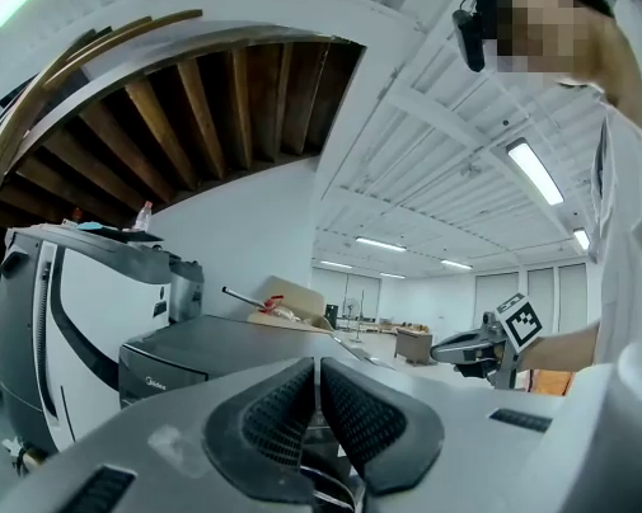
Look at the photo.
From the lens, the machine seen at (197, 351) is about 0.35 m away.
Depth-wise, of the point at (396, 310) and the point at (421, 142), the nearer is the point at (421, 142).
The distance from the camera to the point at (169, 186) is 1.36 m.
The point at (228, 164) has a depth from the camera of 1.61 m.
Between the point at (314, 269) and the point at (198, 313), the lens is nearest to the point at (198, 313).
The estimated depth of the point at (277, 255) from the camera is 1.79 m.
